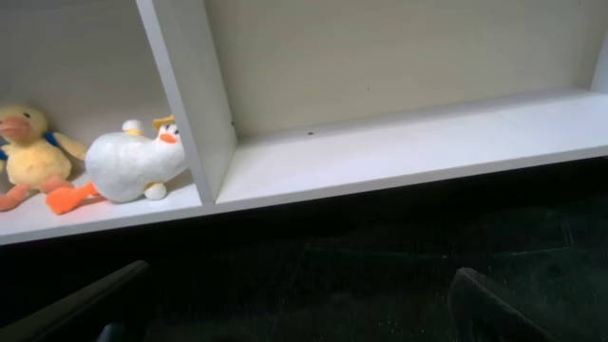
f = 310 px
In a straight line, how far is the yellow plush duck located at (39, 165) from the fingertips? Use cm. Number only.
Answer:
44.8
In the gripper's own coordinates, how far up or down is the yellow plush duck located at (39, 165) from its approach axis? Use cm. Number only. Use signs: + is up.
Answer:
-10.4
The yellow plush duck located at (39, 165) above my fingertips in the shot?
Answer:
yes
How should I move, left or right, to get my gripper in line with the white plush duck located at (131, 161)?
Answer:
left
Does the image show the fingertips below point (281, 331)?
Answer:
no
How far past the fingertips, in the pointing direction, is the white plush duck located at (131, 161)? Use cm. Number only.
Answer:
22.4
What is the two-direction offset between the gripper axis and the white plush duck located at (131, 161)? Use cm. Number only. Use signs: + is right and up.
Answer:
[-18.9, -7.3]
